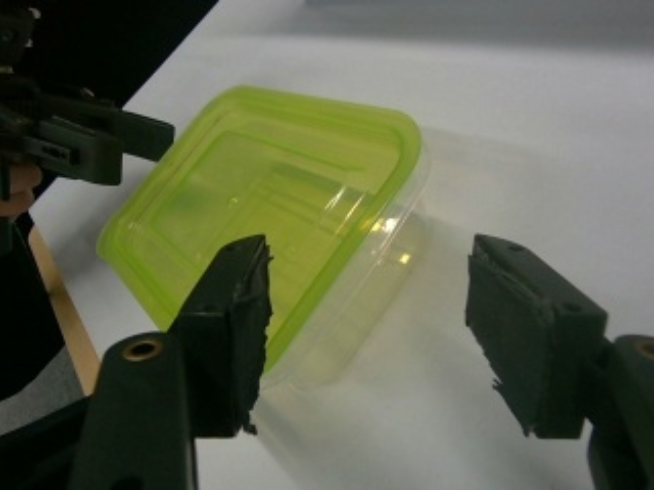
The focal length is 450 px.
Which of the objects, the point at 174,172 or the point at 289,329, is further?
the point at 174,172

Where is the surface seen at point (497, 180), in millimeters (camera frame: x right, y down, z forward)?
(70, -26, 180)

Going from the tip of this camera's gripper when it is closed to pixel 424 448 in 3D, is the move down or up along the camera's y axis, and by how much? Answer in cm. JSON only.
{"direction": "down", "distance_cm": 6.0}

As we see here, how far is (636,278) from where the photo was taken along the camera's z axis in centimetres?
13.5

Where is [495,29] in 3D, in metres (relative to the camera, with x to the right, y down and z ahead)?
(0.086, -0.111, 0.225)

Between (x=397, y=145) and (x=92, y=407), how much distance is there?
12.5 cm

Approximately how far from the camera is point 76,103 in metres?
0.267

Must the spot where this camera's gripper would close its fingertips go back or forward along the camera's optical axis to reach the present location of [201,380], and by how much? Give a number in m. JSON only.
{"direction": "back", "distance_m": 0.041}

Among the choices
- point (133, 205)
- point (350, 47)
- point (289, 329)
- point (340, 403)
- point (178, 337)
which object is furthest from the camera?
point (350, 47)

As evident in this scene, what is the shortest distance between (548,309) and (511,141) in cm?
13.4

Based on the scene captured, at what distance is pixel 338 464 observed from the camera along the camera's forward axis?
0.157m

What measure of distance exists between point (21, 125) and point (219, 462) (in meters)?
0.178

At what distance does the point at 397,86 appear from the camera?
24.6 centimetres

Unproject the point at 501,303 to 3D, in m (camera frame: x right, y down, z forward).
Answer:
(0.034, 0.011, 0.087)

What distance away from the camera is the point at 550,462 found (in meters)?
0.125

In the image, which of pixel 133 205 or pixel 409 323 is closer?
pixel 409 323

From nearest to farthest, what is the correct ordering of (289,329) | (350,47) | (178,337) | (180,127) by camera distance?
(178,337) < (289,329) < (350,47) < (180,127)

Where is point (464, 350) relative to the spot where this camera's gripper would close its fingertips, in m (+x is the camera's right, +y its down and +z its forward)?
(0.038, 0.030, 0.041)

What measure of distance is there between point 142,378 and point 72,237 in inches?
14.51

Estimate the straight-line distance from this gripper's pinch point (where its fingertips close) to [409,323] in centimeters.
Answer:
6.6

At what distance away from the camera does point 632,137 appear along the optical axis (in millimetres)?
158

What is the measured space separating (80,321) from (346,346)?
226 mm

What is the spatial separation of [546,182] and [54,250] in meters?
0.386

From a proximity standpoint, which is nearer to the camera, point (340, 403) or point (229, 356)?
point (229, 356)

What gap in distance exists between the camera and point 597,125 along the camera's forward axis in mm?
168

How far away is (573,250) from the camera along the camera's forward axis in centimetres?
15.0

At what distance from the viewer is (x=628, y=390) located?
5.9cm
